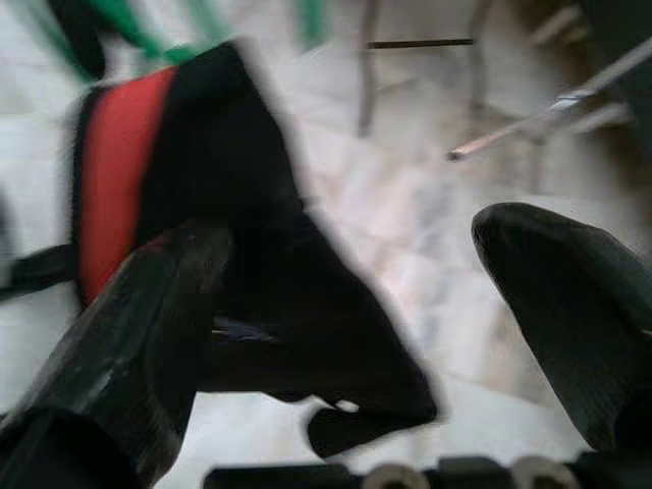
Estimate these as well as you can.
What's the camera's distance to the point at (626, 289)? 6.0 centimeters
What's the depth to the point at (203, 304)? 7.6 centimeters
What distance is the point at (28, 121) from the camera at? 87.0 centimeters
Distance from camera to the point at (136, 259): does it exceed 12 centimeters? no
